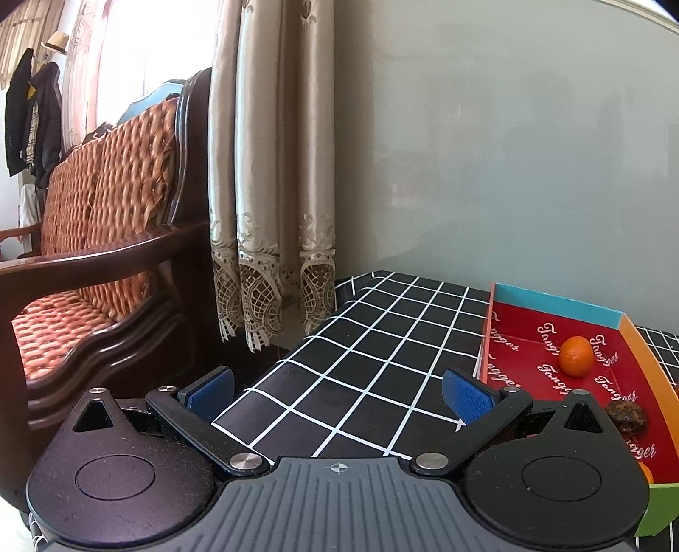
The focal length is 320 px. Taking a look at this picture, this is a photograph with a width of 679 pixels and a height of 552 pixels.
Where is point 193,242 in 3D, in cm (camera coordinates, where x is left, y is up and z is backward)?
(26.2, 9.1, -52.6)

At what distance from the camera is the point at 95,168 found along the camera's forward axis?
73.3 centimetres

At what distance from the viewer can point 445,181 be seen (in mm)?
461

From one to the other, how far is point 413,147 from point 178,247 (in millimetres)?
431

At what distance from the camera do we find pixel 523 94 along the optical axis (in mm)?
348

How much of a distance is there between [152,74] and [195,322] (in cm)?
99.7

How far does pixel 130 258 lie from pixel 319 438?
39.7 cm

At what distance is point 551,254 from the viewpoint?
16.22 inches

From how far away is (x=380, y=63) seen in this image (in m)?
0.433

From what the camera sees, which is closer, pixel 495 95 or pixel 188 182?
pixel 495 95

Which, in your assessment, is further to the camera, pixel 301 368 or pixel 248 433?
pixel 301 368

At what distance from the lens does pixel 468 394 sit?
0.109 metres

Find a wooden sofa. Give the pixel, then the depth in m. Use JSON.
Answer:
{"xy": [106, 263], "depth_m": 0.371}

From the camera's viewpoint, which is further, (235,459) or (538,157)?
(538,157)

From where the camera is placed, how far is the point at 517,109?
363mm

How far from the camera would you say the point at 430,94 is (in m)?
0.419

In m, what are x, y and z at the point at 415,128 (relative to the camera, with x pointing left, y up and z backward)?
(-0.123, 0.266, -0.452)

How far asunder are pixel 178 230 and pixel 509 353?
52.8cm
